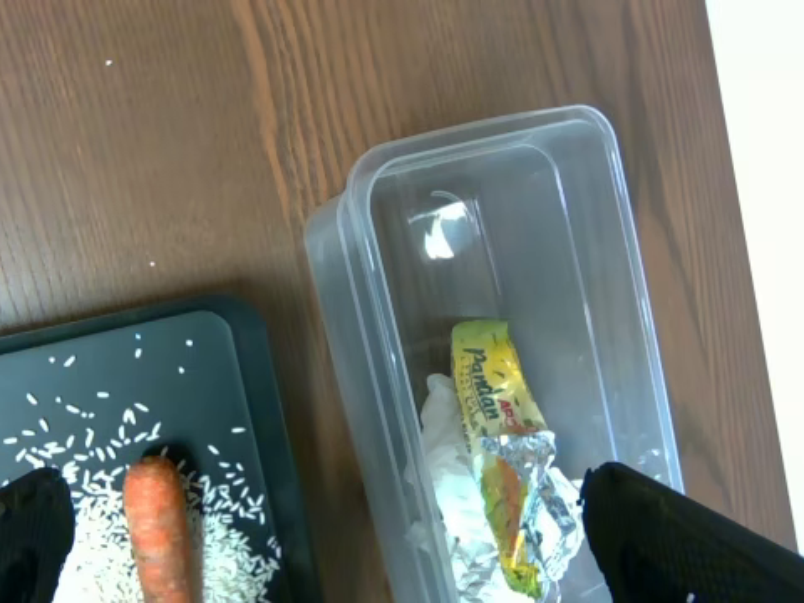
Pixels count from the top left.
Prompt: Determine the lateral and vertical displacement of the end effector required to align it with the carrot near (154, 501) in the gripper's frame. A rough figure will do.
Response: It's 0.08 m left and 0.12 m down.

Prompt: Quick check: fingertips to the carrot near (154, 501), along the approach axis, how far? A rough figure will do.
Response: 0.11 m forward.

